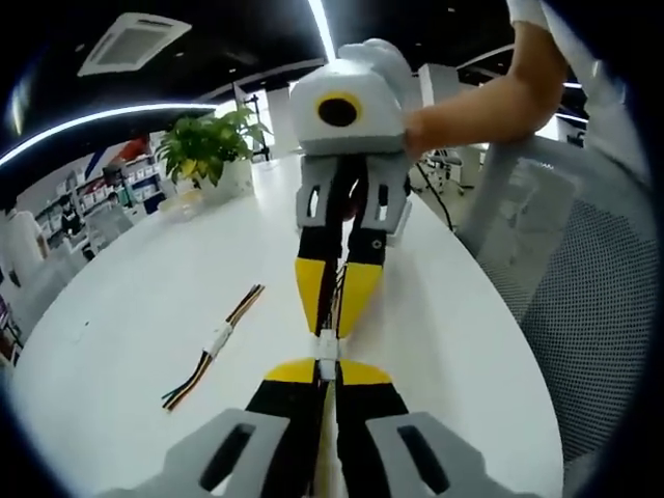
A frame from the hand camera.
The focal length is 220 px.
Which sits closer to the camera, the potted plant at 209,145 or the small white JST connector at 327,355, in this frame? Answer: small white JST connector
I want to know how far the white joined connector at 219,339 is from the spot at pixel 244,405. Report lengths in inches. Number only. Answer: 2.7
Depth to the white joined connector at 219,339, please. Report lengths in inches. Number only. Answer: 6.6
Report the depth value at the spot at pixel 329,432. Report lengths in inches. Number only. Answer: 4.0
Which is farther away in this picture, the spot at pixel 398,252 or the spot at pixel 209,360? Answer: spot at pixel 398,252
Say the depth of the spot at pixel 244,405. Report lengths in inches. Number only. Answer: 4.7
